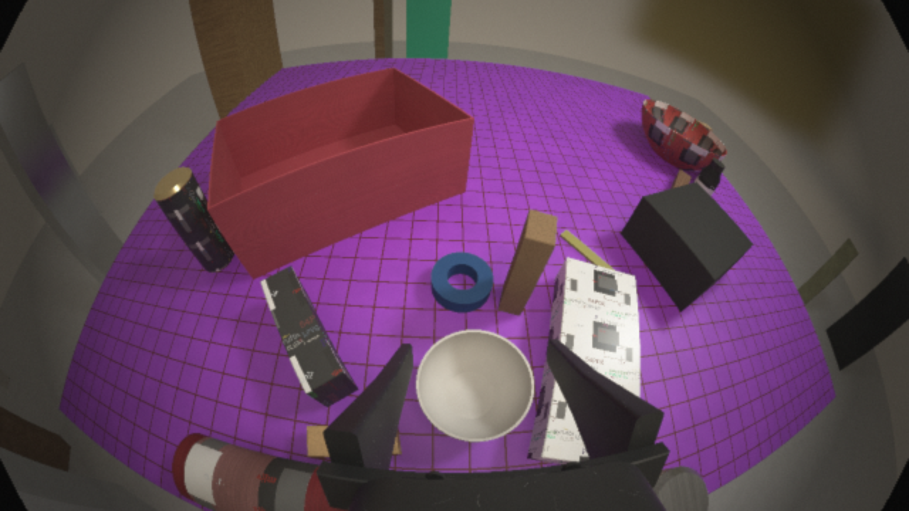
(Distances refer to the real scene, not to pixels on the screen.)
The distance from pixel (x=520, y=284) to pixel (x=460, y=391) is 4.3in.
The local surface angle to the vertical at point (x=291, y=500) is 83°.
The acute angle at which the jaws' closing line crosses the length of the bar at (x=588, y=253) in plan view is 51°.
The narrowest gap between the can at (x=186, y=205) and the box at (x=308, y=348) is 4.4in.
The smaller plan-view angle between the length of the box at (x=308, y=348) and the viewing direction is 42°.
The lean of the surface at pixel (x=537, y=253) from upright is 0°.
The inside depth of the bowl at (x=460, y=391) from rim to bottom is 1.7in.
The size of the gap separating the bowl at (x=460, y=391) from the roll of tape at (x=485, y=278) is 1.7in.
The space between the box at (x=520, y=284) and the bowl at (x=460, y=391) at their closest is 1.9in.
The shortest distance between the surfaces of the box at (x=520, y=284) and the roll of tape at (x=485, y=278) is 0.5in.
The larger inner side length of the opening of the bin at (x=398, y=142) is 11.7in.
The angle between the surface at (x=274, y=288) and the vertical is 90°.
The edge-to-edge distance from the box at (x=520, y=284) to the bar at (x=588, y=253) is 3.9in.
